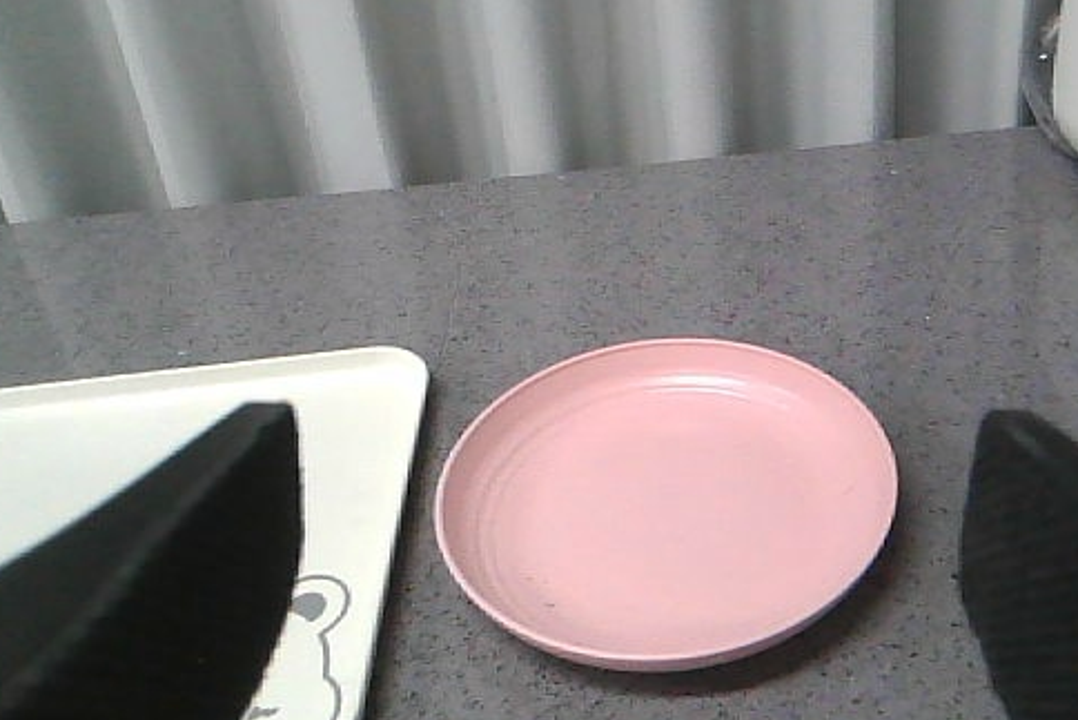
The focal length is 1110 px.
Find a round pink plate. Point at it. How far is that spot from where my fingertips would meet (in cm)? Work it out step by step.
Where the fingertips would meet: at (643, 490), depth: about 12.0 cm
Round pink plate: at (667, 502), depth: about 49.0 cm
Forward = object depth - fingertip depth = 49.0 - 12.0 = 37.0 cm
Right of the fingertips: about 1.0 cm
Down from the fingertips: about 9.8 cm
Straight-line distance = sqrt(forward^2 + right^2 + down^2) = sqrt(37.0^2 + 1.0^2 + 9.8^2) = 38.3 cm
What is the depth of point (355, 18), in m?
0.77
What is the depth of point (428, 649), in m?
0.44
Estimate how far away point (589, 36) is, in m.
0.80
